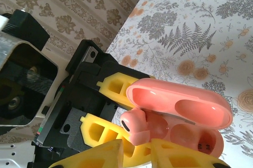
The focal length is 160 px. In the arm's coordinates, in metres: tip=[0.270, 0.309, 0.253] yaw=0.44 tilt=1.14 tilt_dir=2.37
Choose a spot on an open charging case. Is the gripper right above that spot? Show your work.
Open charging case: pixel (179, 109)
Going straight down, the gripper lands at: (137, 146)
Error right in the image ≈ 0.027 m
Error up in the image ≈ 0.017 m
Image right, in the arm's axes = (cos(yaw), sin(yaw)) = (cos(0.44), sin(0.44)) = (0.905, 0.426)
Image up, in the arm's axes = (-sin(yaw), cos(yaw)) = (-0.426, 0.905)
Move = error right × image right + error up × image up = 0.027 × (0.905, 0.426) + 0.017 × (-0.426, 0.905) = (0.017, 0.027) m
Target = tip + move = (0.270, 0.309) + (0.017, 0.027) = (0.287, 0.336) m
Distance to move = √(0.017² + 0.027²) = 0.032 m
Lined up (within 0.02 m)? 0.032 ≥ 0.02, so no
